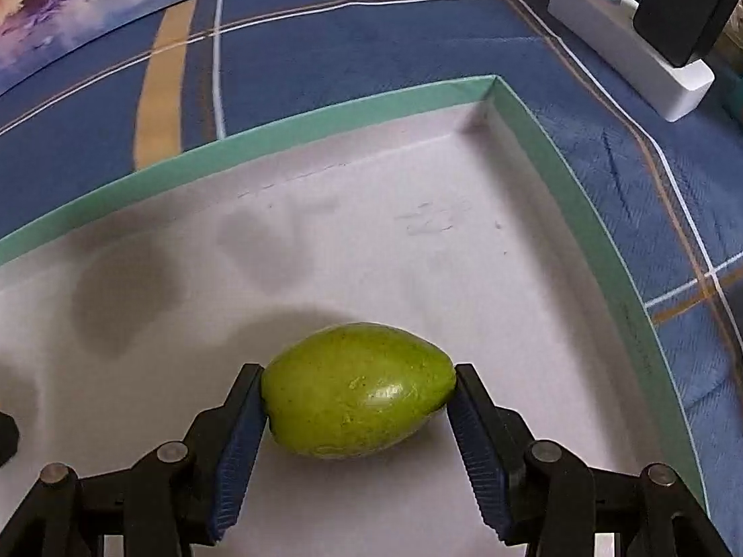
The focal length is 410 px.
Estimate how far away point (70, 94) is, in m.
0.22
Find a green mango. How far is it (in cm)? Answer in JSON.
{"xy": [346, 392], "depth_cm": 9.7}
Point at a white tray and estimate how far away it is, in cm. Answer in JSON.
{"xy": [410, 210], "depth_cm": 15.9}
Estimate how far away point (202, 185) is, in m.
0.16
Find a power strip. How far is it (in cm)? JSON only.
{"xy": [589, 4], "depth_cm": 18.4}
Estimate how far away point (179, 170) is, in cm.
14.9
